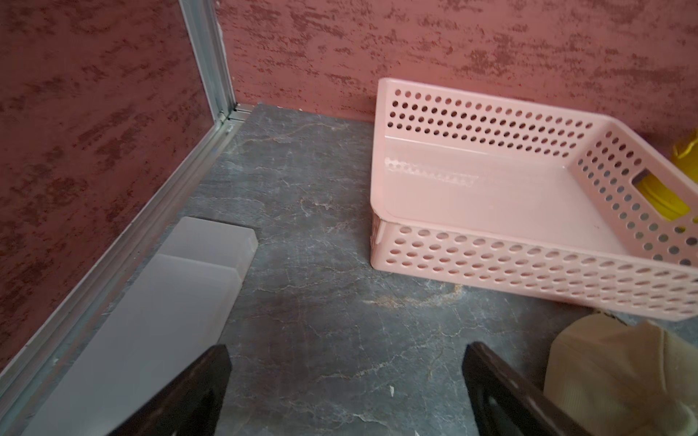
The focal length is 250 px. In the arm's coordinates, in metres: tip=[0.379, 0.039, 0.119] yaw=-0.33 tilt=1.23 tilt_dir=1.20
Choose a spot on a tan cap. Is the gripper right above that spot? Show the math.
Tan cap: at (622, 377)
Spot straight below the gripper: (329, 404)
Offset right in the picture ≈ 0.166 m
Offset up in the picture ≈ 0.005 m
Picture right, in the arm's axes = (cos(yaw), sin(yaw)) = (cos(-0.33), sin(-0.33)) = (0.946, -0.324)
Picture up, in the arm's axes = (-sin(yaw), cos(yaw)) = (0.324, 0.946)
Move = offset right × picture right + offset up × picture up = 0.166 × (0.946, -0.324) + 0.005 × (0.324, 0.946) = (0.159, -0.049) m
Goal = tip + move = (0.379, 0.039) + (0.159, -0.049) = (0.538, -0.010) m
Distance to move = √(0.159² + (-0.049)²) = 0.166 m
Lined up (within 0.02 m)? 0.166 ≥ 0.02, so no
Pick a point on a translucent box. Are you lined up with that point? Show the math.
Translucent box: at (158, 302)
Spot straight below the gripper: (329, 404)
Offset right in the picture ≈ -0.131 m
Offset up in the picture ≈ 0.052 m
Picture right, in the arm's axes = (cos(yaw), sin(yaw)) = (cos(-0.33), sin(-0.33)) = (0.946, -0.324)
Picture up, in the arm's axes = (-sin(yaw), cos(yaw)) = (0.324, 0.946)
Move = offset right × picture right + offset up × picture up = -0.131 × (0.946, -0.324) + 0.052 × (0.324, 0.946) = (-0.107, 0.092) m
Goal = tip + move = (0.379, 0.039) + (-0.107, 0.092) = (0.272, 0.131) m
Distance to move = √((-0.107)² + 0.092²) = 0.141 m
Lined up (within 0.02 m)? 0.141 ≥ 0.02, so no
